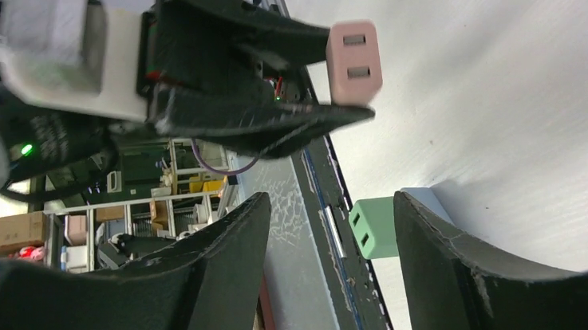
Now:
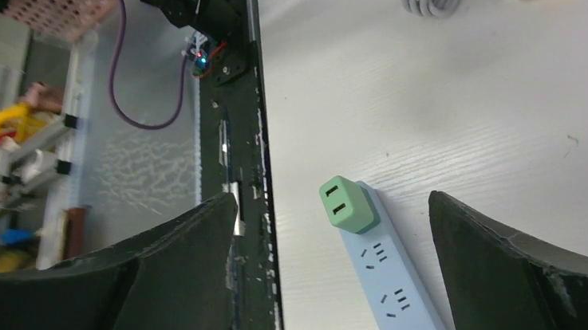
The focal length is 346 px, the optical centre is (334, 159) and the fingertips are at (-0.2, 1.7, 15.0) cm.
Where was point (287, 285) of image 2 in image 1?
[391, 306]
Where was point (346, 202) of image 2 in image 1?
[368, 231]
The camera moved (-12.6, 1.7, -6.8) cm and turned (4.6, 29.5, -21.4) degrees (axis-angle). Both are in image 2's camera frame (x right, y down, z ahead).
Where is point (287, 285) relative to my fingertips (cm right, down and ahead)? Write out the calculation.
Match in image 1: (391, 306)
Lens distortion: small
Corrected for the turn = (391, 306) rotated by (-4.6, -29.5, 21.4) degrees = (135, 332)
Shift in x = 135 − 287 = -152 px
Pixels from centre = 135 − 334 = -199 px
Depth = (focal length × move right − pixels from centre × move ahead) / shift = (346 × (-12.6) − (-199) × (-6.8)) / (-152) = (-4359.6 − 1353.2) / (-152) = -5712.8 / (-152) = 37.6 cm
Right of the camera = (x − centre x) × depth / focal length = (287 − 334) × 37.6 / 346 = -5.1 cm
Down from the camera = (y − centre y) × depth / focal length = (285 − 159) × 37.6 / 346 = 13.7 cm
From the fingertips = (right, down, depth) − fingertips = (-5.1, 13.7, 37.6) − (-0.2, 1.7, 15.0) = (-4.9, 12.0, 22.6) cm
Is that point where the fingertips would close? no
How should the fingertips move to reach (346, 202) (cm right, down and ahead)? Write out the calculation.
Match in image 1: (368, 231)
Lens distortion: small
Corrected for the turn = (368, 231) rotated by (-4.6, -29.5, 21.4) degrees = (144, 242)
Shift in x = 144 − 346 = -202 px
Pixels from centre = 144 − 334 = -190 px
Depth = (focal length × move right − pixels from centre × move ahead) / shift = (346 × (-12.6) − (-190) × (-6.8)) / (-202) = (-4359.6 − 1292) / (-202) = -5651.6 / (-202) = 28.0 cm
Right of the camera = (x − centre x) × depth / focal length = (346 − 334) × 28.0 / 346 = 1.0 cm
Down from the camera = (y − centre y) × depth / focal length = (202 − 159) × 28.0 / 346 = 3.5 cm
From the fingertips = (right, down, depth) − fingertips = (1.0, 3.5, 28.0) − (-0.2, 1.7, 15.0) = (1.2, 1.8, 13.0) cm
Is that point where the fingertips would close? no
